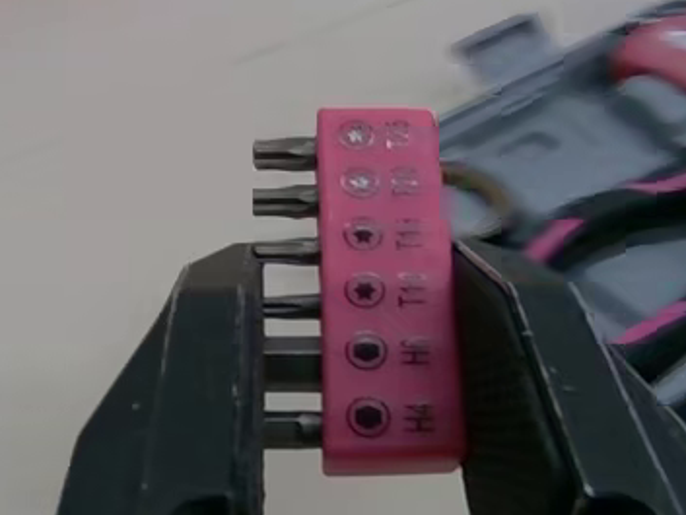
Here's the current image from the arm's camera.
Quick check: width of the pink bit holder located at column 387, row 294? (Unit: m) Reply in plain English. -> 0.015 m or so.
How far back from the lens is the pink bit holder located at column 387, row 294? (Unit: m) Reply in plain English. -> Somewhere near 0.086 m.
